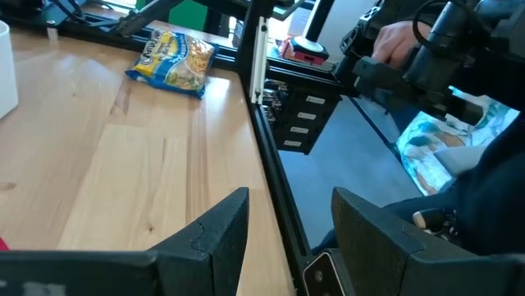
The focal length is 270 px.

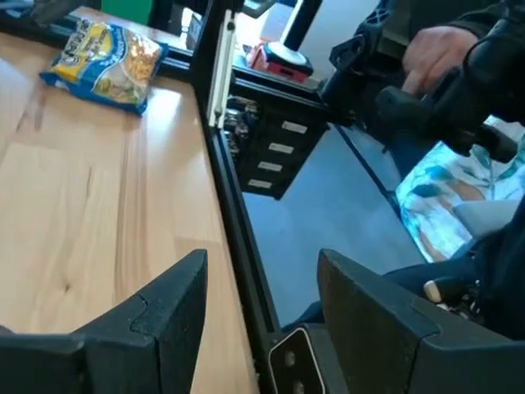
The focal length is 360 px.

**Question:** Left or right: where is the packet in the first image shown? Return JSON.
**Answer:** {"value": "left"}

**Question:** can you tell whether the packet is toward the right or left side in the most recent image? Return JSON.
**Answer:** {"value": "left"}

